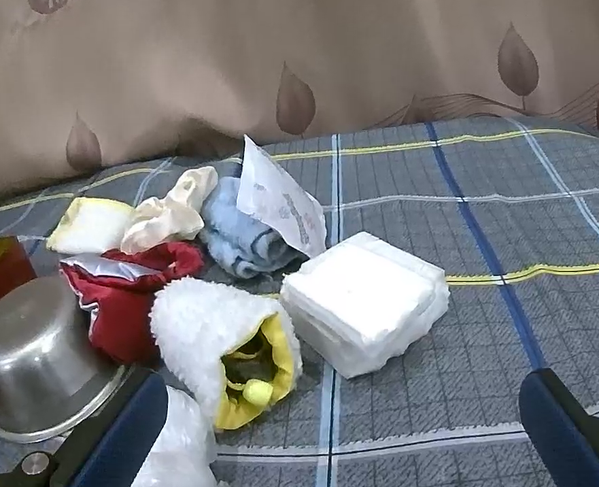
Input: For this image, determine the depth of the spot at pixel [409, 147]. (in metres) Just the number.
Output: 0.419
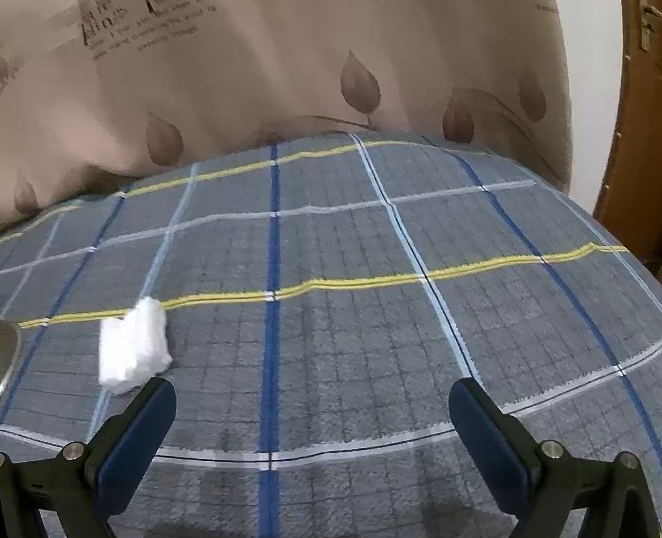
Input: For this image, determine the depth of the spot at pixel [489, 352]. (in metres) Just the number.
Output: 0.162
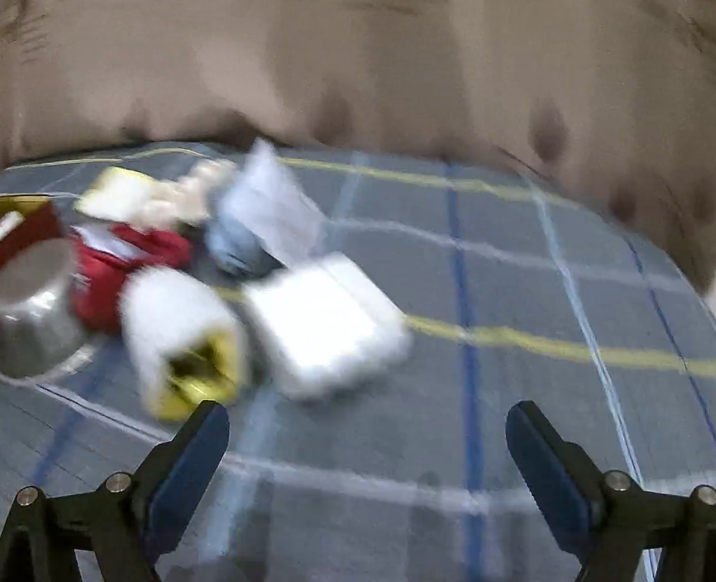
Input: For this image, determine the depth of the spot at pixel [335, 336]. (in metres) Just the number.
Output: 0.158
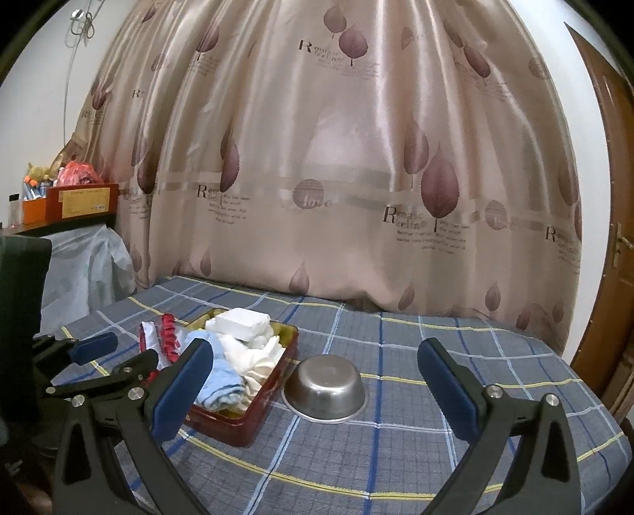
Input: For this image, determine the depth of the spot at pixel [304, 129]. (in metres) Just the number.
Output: 0.548
